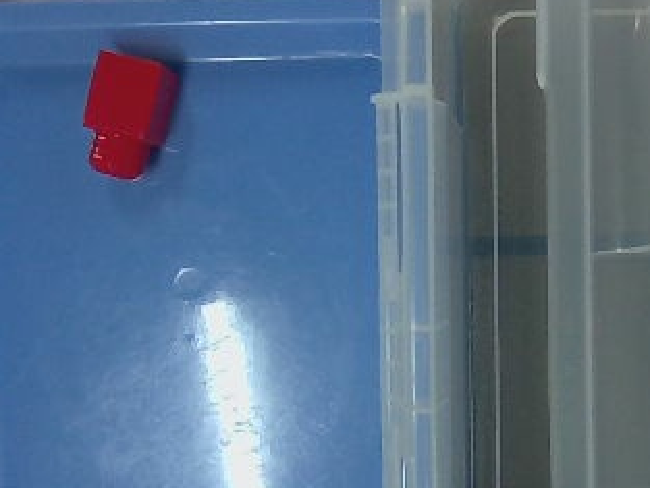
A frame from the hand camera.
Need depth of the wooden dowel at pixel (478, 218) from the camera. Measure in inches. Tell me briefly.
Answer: I don't see any wooden dowel in this image.
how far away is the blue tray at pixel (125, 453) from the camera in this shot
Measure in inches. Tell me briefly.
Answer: The estimated depth of the blue tray at pixel (125, 453) from the camera is 19.9 in.
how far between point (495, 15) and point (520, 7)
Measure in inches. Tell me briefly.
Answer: The distance of point (495, 15) from point (520, 7) is about 0.5 in.
